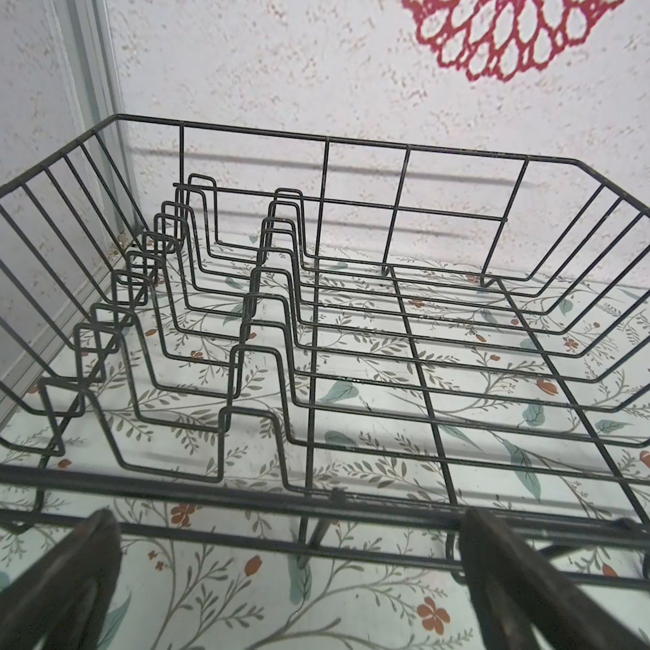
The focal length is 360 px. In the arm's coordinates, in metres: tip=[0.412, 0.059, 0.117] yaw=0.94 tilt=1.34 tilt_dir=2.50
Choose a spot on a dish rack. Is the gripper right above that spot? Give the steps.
Dish rack: pixel (382, 337)
Where the gripper would land: (278, 645)
Offset right in the picture ~ 0.087 m
Offset up in the picture ~ 0.201 m
Picture right, in the arm's axes = (cos(yaw), sin(yaw)) = (cos(0.94), sin(0.94)) = (0.590, 0.808)
Picture up, in the arm's axes = (-sin(yaw), cos(yaw)) = (-0.808, 0.590)
Move = offset right * picture right + offset up * picture up = 0.087 * (0.590, 0.808) + 0.201 * (-0.808, 0.590) = (-0.111, 0.189) m
Target = tip + move = (0.412, 0.059) + (-0.111, 0.189) = (0.301, 0.248) m
Length of the move = sqrt((-0.111)**2 + 0.189**2) = 0.219 m
Lined up (within 0.02 m)? 0.219 >= 0.02, so no
